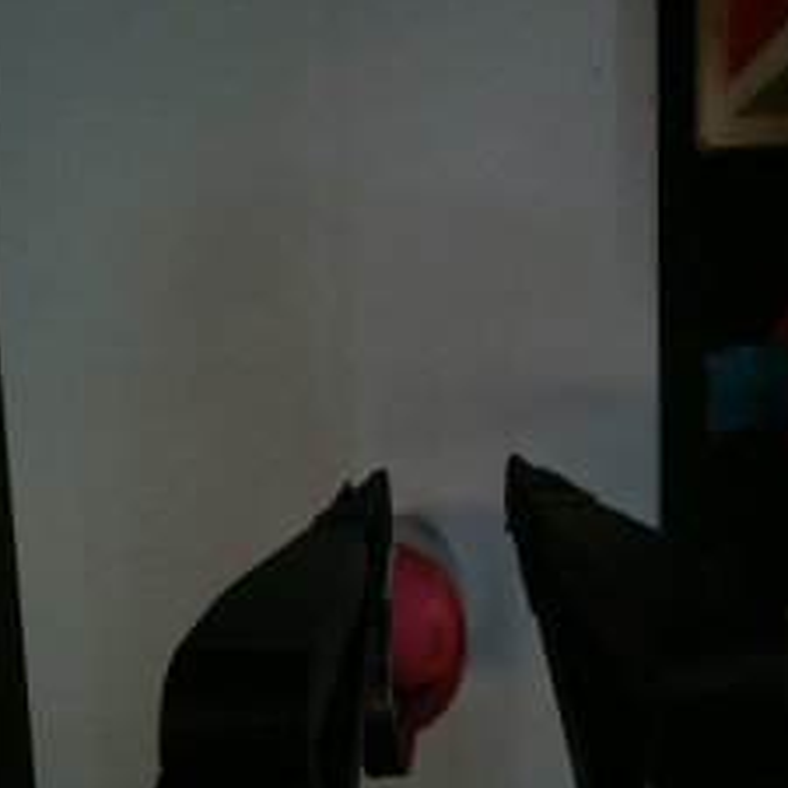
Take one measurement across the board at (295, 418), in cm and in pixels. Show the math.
Real span ≈ 24.5 cm
Opposite edges: (8, 418), (656, 418)
Apparent span = 656 − 8 = 648 px
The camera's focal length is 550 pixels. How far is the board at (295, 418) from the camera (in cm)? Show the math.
Distance from the camera = focal length × real span ÷ apparent span = 550 × 24.5 ÷ 648 = 20.8 cm
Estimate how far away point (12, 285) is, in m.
0.21
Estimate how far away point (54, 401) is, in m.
0.21
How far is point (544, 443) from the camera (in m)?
0.20
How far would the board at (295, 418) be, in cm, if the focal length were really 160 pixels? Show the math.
Distance from the camera = focal length × real span ÷ apparent span = 160 × 24.5 ÷ 648 = 6.0 cm
